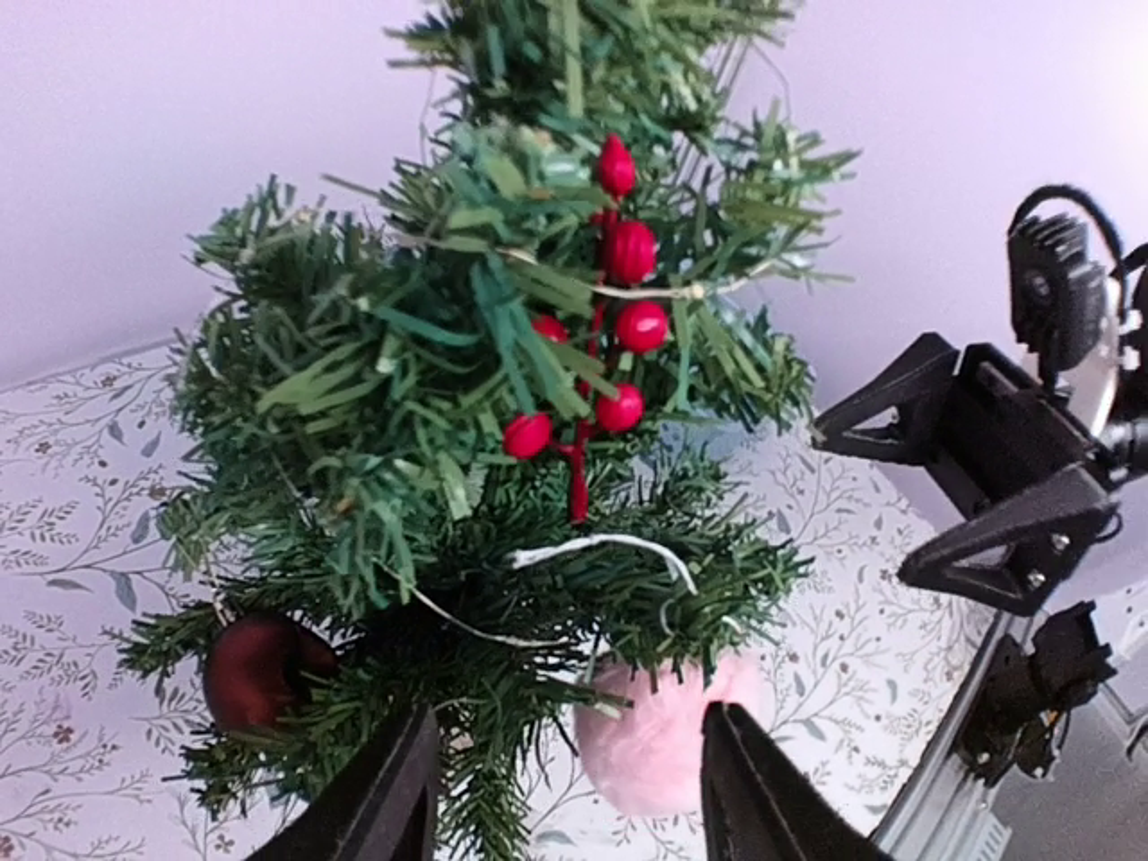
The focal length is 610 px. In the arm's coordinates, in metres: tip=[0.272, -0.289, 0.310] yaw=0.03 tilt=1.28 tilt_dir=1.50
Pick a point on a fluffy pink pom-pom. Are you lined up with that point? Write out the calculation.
Fluffy pink pom-pom: pixel (639, 754)
Spot straight below the gripper: (476, 812)
Error right in the picture ≈ 0.035 m
Error up in the picture ≈ 0.013 m
Picture right, in the arm's axes = (cos(yaw), sin(yaw)) = (cos(0.03), sin(0.03)) = (1.000, 0.030)
Picture up, in the arm's axes = (-sin(yaw), cos(yaw)) = (-0.030, 1.000)
Move = error right * picture right + error up * picture up = 0.035 * (1.000, 0.030) + 0.013 * (-0.030, 1.000) = (0.035, 0.014) m
Target = tip + move = (0.272, -0.289) + (0.035, 0.014) = (0.307, -0.275) m
Length of the move = sqrt(0.035^2 + 0.014^2) = 0.038 m
Lined up (within 0.02 m)? 0.038 >= 0.02, so no
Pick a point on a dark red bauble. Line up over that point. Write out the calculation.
Dark red bauble: pixel (264, 655)
Spot straight below the gripper: (476, 812)
Error right in the picture ≈ -0.069 m
Error up in the picture ≈ 0.037 m
Picture right, in the arm's axes = (cos(yaw), sin(yaw)) = (cos(0.03), sin(0.03)) = (1.000, 0.030)
Picture up, in the arm's axes = (-sin(yaw), cos(yaw)) = (-0.030, 1.000)
Move = error right * picture right + error up * picture up = -0.069 * (1.000, 0.030) + 0.037 * (-0.030, 1.000) = (-0.070, 0.035) m
Target = tip + move = (0.272, -0.289) + (-0.070, 0.035) = (0.202, -0.254) m
Length of the move = sqrt((-0.070)^2 + 0.035^2) = 0.078 m
Already lined up (within 0.02 m)? 0.078 >= 0.02, so no
